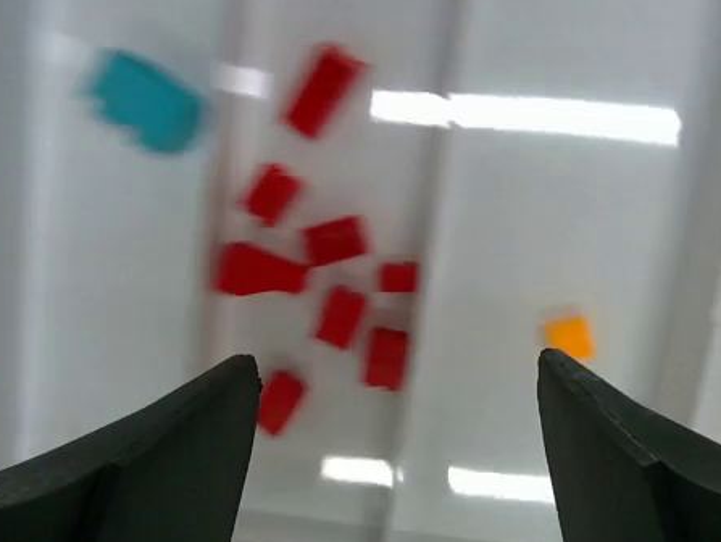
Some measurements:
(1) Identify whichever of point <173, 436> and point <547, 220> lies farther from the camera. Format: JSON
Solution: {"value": "point <547, 220>"}
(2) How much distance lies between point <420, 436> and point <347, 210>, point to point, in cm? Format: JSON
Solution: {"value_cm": 9.8}
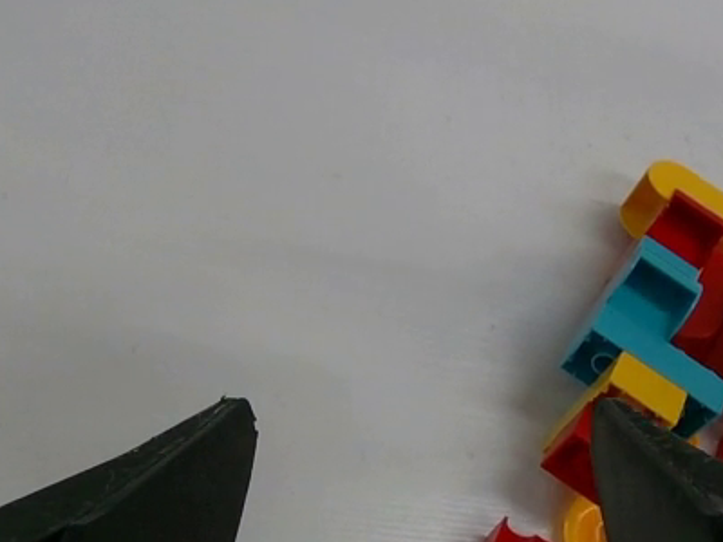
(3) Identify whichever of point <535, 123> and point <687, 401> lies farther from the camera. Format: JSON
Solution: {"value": "point <535, 123>"}
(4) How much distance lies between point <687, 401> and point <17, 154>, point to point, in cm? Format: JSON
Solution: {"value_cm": 32.7}
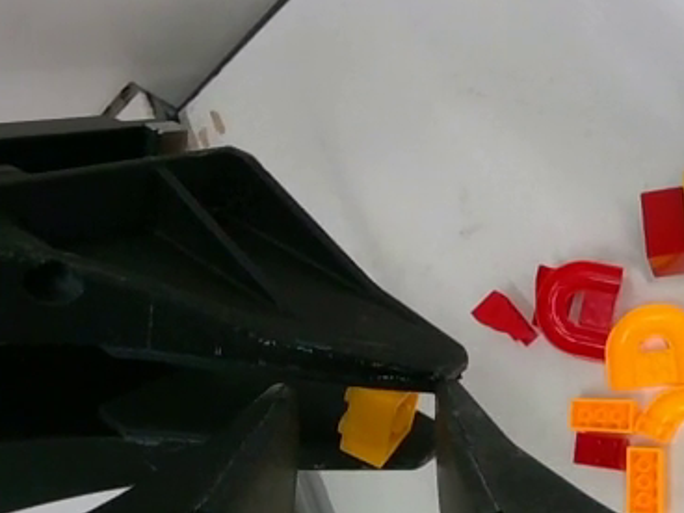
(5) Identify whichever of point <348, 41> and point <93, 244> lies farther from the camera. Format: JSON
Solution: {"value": "point <348, 41>"}
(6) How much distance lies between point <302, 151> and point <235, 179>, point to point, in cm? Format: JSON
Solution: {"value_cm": 37.0}
